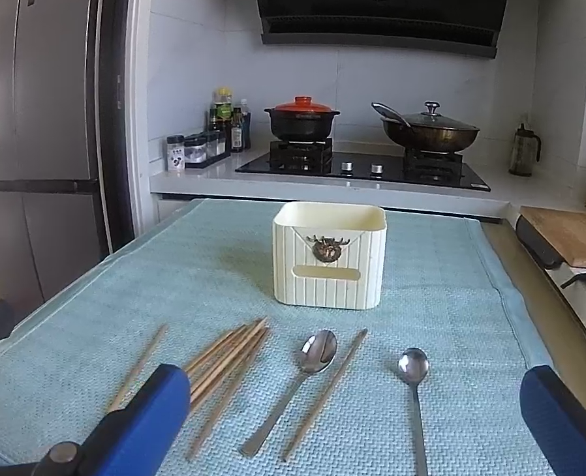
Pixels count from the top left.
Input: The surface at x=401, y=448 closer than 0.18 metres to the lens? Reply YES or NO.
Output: NO
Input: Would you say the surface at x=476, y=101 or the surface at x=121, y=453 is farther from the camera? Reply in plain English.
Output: The surface at x=476, y=101, it's more distant.
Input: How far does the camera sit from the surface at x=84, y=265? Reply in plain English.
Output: Looks like 1.26 metres.
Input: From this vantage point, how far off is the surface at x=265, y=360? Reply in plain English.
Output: Roughly 0.46 metres from the viewpoint.
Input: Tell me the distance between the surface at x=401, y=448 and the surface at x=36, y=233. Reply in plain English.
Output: They're about 1.45 metres apart.
